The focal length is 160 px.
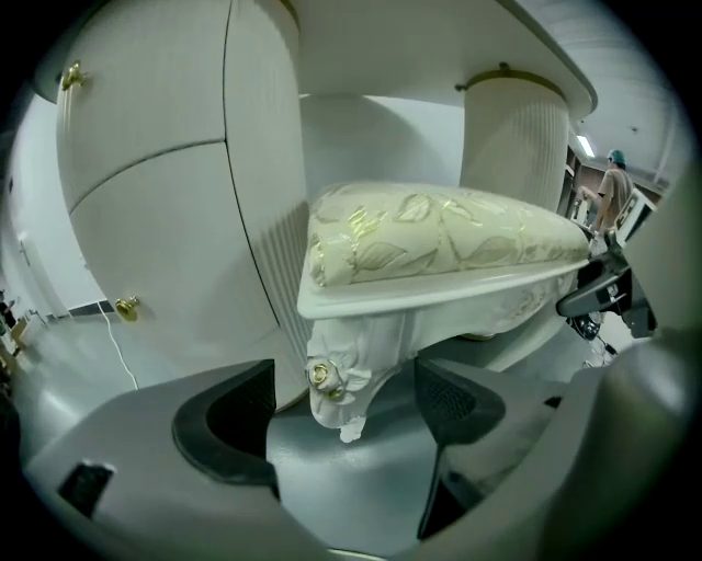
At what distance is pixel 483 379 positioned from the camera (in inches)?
1.82

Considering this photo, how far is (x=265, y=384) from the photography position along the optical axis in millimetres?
70

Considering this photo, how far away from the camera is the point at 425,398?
0.07 meters

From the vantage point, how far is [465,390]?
0.04m

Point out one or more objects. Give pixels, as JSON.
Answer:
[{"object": "carved corner leg", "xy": [340, 384]}]

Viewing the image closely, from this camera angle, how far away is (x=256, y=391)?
6.1cm

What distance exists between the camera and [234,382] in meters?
0.05

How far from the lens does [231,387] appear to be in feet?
0.16

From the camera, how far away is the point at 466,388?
4.4cm
